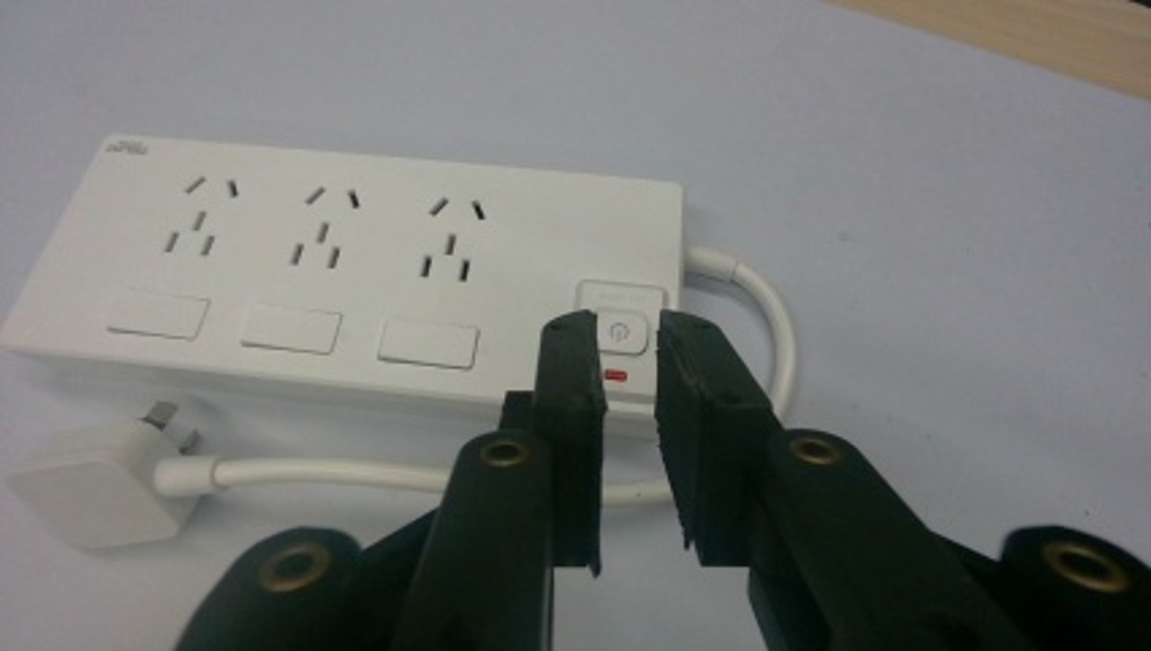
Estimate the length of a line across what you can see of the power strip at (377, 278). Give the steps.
Physical span ≈ 21.2 cm
Edges: (45, 252), (676, 302)
Span in pixels = √((676 - 45)² + (302 - 252)²) = 633 px
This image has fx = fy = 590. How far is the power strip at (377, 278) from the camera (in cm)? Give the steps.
Distance = focal length · physical span / span in pixels = 590 · 21.2 / 633 = 19.8 cm
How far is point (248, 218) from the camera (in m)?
0.202
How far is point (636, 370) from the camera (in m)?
0.177
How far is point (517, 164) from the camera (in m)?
0.240
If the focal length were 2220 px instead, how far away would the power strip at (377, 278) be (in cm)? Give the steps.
Distance = focal length · physical span / span in pixels = 2220 · 21.2 / 633 = 74.4 cm
